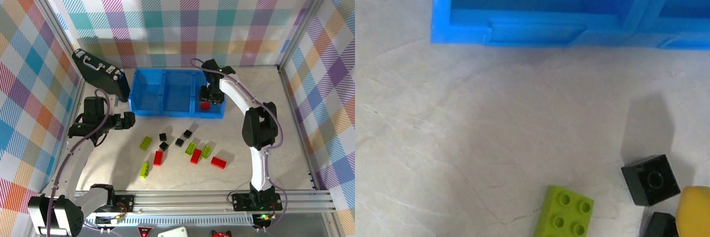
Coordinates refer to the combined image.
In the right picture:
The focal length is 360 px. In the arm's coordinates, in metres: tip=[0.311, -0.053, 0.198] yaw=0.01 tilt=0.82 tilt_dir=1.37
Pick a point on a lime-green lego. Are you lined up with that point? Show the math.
Lime-green lego: pixel (558, 231)
Spot straight below the gripper: (446, 203)
Offset right in the picture ≈ 0.077 m
Offset up in the picture ≈ -0.020 m
Picture right, in the arm's axes = (cos(yaw), sin(yaw)) = (cos(0.01), sin(0.01)) = (1.000, 0.010)
Picture up, in the arm's axes = (-sin(yaw), cos(yaw)) = (-0.010, 1.000)
Move = offset right · picture right + offset up · picture up = 0.077 · (1.000, 0.010) + (-0.020) · (-0.010, 1.000) = (0.077, -0.019) m
Goal = tip + move = (0.311, -0.053) + (0.077, -0.019) = (0.388, -0.072) m
Length of the move = √(0.077² + (-0.019)²) = 0.079 m
Lined up (within 0.02 m)? 0.079 ≥ 0.02, so no
